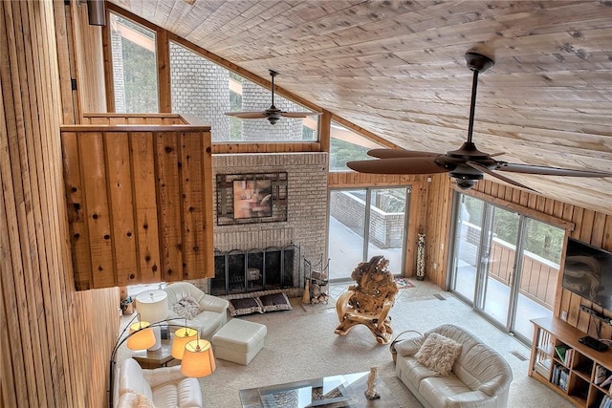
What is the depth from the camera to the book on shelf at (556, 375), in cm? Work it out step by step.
Edge pixels: (558, 365), (554, 384)
Actual size across the view ≈ 25.1 cm
Size in pixels = sqrt((558 - 554)^2 + (384 - 365)^2) = 19 px
Focal length ≈ 500 px
Depth = focal length * actual size / size in pixels = 500 * 25.1 / 19 = 660.5 cm
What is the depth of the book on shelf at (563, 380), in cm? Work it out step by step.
Edge pixels: (564, 370), (562, 389)
Actual size across the view ≈ 23.7 cm
Size in pixels = sqrt((564 - 562)^2 + (389 - 370)^2) = 19 px
Depth = focal length * actual size / size in pixels = 500 * 23.7 / 19 = 623.7 cm
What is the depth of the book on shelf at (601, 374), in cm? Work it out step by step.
Edge pixels: (598, 364), (598, 385)
Actual size across the view ≈ 24.7 cm
Size in pixels = 385 - 364 = 21 px
Depth = focal length * actual size / size in pixels = 500 * 24.7 / 21 = 588.1 cm
